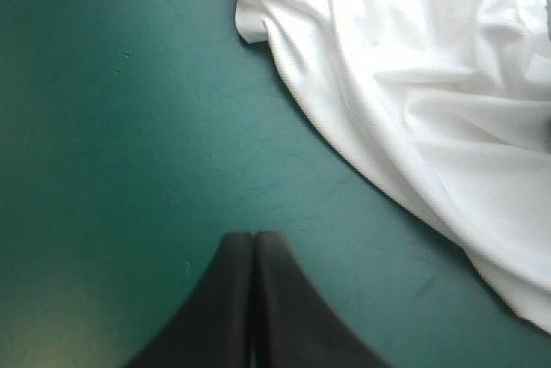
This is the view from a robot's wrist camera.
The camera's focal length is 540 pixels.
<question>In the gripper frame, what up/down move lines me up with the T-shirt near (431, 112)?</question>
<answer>Move the gripper 4.0 centimeters down.</answer>
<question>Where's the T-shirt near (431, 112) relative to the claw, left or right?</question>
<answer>Right, no doubt.</answer>
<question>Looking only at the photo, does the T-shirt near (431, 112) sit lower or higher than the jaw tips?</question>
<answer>The T-shirt near (431, 112) is higher in the photo.</answer>
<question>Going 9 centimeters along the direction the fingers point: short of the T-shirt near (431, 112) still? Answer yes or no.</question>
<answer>yes</answer>
